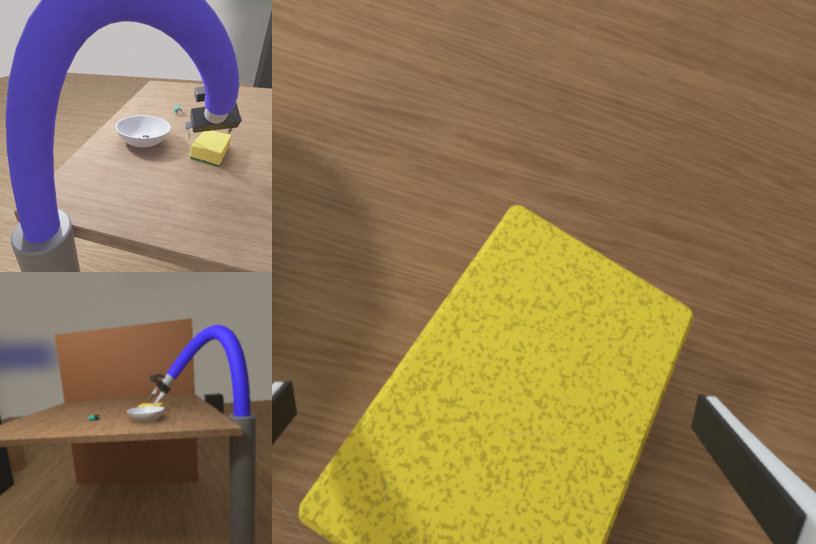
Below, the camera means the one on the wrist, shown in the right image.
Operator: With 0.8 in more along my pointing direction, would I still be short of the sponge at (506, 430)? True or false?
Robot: False.
